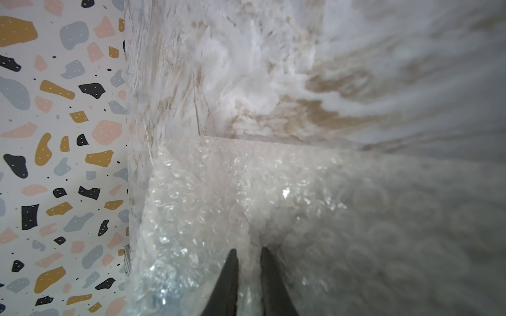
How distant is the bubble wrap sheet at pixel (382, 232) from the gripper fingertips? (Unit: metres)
0.063 metres.
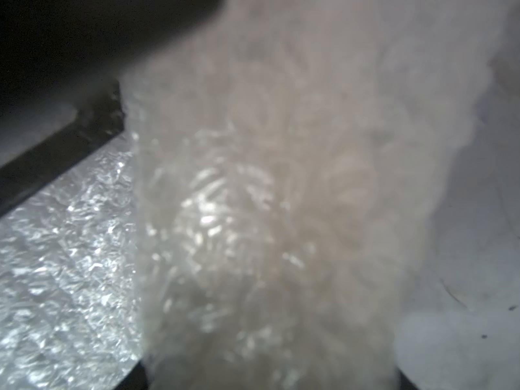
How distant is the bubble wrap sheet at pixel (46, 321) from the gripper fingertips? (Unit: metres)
0.113 metres.
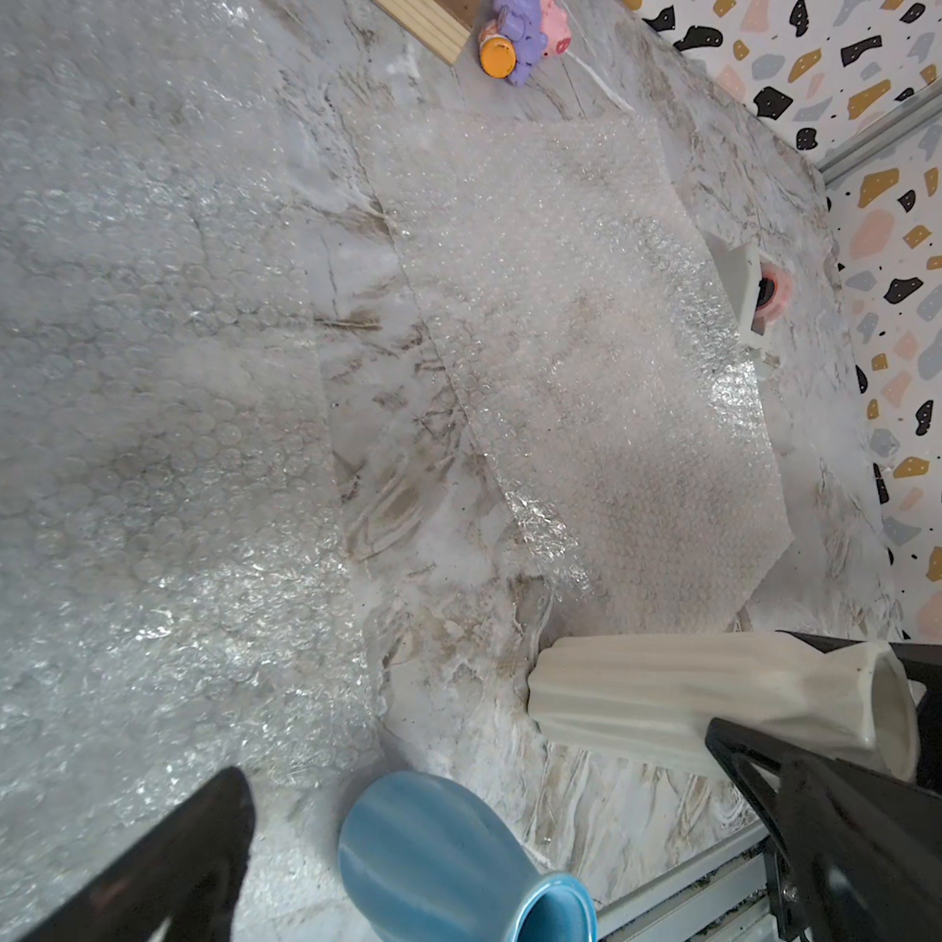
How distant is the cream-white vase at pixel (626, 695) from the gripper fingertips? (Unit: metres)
0.167 metres.
